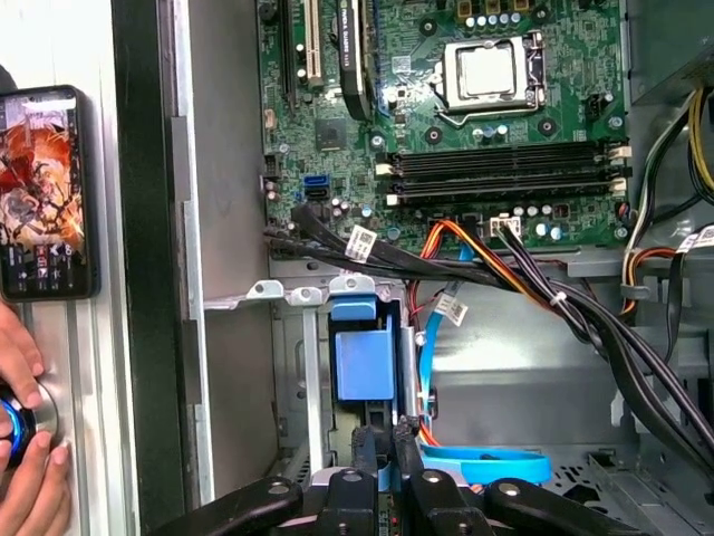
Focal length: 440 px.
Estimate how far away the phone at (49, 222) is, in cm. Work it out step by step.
Physical size: about 16.5 cm
Opposite edges: (49, 88), (49, 298)
Size in the image = 298 - 88 = 210 px
Depth = focal length * physical size / size in the image = 440 * 16.5 / 210 = 34.6 cm
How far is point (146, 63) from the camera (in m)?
0.159
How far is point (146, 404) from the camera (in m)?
0.161
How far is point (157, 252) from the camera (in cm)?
16.0
